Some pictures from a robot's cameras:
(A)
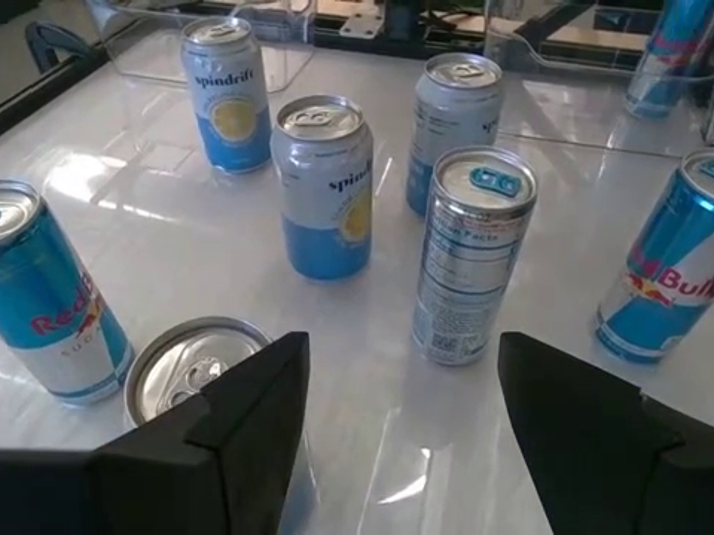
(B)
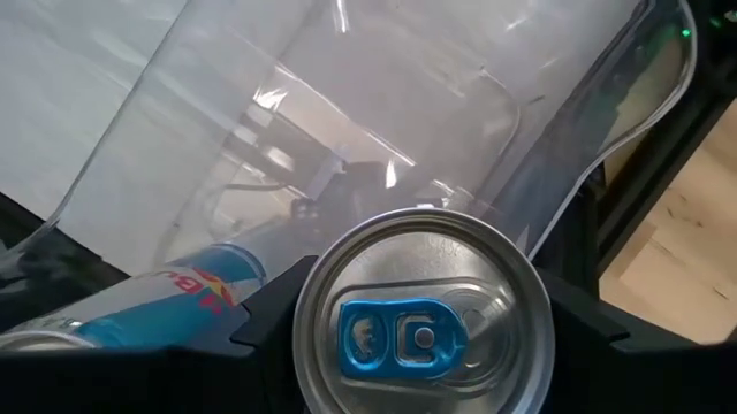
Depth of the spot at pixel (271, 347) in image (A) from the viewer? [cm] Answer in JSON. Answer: {"answer_cm": 9.6}
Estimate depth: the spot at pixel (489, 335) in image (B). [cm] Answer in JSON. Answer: {"answer_cm": 6.9}
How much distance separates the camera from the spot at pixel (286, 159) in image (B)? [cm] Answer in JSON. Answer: {"answer_cm": 23.4}
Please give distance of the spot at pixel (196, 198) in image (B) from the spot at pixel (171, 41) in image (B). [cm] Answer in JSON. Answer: {"answer_cm": 9.6}
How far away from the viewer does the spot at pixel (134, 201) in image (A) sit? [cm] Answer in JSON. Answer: {"answer_cm": 43.9}
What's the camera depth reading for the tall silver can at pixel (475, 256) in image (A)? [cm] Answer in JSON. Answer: {"answer_cm": 24.5}
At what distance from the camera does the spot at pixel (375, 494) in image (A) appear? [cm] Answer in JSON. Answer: {"answer_cm": 26.5}
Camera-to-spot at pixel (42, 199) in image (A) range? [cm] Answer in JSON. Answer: {"answer_cm": 23.4}
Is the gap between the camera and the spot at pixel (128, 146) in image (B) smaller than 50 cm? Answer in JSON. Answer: {"answer": true}
